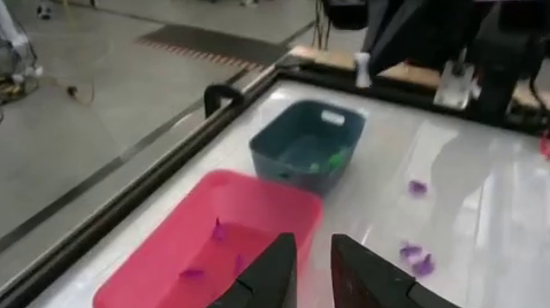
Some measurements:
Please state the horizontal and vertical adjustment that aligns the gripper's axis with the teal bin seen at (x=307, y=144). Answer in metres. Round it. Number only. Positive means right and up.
[0.03, -0.07]

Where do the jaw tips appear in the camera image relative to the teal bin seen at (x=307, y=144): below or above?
below

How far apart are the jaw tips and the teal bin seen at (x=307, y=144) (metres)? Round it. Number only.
0.43

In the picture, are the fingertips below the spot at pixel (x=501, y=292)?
no

